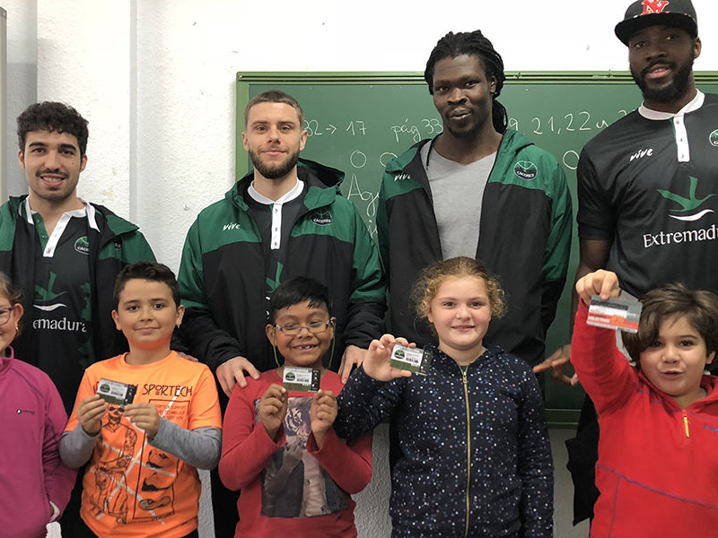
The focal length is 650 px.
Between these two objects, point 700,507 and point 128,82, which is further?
point 128,82

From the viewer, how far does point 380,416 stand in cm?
207

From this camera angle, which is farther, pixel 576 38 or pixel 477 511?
pixel 576 38

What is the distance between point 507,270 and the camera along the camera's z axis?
7.92 feet

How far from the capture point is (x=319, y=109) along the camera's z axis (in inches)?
132

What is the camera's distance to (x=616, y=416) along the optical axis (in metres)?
2.11

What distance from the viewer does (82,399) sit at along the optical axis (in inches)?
80.5

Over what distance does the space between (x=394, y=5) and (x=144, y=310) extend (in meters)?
2.16

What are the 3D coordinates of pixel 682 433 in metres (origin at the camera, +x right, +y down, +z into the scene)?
(0.97, 0.49, 2.00)

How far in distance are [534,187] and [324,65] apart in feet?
4.90

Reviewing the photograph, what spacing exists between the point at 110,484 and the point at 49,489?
0.21 meters

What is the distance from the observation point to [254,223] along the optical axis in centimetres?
256

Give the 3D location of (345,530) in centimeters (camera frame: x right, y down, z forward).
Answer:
(-4, 88, 218)

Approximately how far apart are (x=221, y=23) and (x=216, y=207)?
1.33 m

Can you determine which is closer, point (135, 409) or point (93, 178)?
point (135, 409)

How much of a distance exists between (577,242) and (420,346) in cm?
133

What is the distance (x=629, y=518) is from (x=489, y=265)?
0.93 m

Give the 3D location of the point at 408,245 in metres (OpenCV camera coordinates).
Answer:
(0.19, -0.09, 2.52)

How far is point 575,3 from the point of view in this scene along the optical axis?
342 centimetres

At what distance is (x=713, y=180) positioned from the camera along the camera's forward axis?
229cm

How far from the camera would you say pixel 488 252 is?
2419 millimetres
